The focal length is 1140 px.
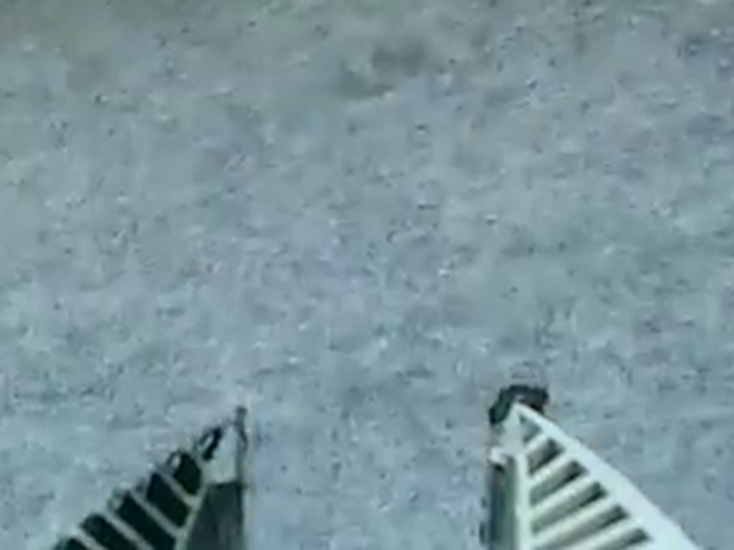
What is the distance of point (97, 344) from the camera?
10.07 inches

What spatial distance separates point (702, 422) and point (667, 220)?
1.85 inches

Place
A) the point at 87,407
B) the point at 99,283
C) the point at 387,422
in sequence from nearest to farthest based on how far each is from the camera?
1. the point at 387,422
2. the point at 87,407
3. the point at 99,283

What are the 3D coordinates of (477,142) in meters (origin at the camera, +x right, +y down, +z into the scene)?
(0.025, -0.030, 0.264)

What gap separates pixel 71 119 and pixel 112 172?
0.03 metres

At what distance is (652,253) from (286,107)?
10.3cm

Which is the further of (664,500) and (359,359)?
(359,359)

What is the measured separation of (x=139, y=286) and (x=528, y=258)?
3.55 inches

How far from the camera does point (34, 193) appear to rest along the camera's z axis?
0.965ft

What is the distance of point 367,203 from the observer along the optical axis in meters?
0.26

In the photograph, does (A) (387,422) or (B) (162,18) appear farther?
(B) (162,18)

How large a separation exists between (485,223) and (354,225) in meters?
0.03

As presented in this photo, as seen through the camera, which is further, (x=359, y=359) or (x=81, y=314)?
(x=81, y=314)

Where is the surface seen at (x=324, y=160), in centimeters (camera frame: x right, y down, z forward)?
(-1.0, -2.8, 27.4)

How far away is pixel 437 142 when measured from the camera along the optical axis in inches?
10.52

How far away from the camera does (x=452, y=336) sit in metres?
0.23

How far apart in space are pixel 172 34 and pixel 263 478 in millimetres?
150

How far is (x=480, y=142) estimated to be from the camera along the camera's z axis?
0.865ft

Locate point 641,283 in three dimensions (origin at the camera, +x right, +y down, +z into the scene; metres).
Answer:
(0.054, 0.002, 0.229)

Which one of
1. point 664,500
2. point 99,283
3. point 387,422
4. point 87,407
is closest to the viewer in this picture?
point 664,500

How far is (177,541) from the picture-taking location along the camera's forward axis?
113 millimetres

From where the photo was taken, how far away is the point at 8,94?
32.4cm

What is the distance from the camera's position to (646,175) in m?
0.24
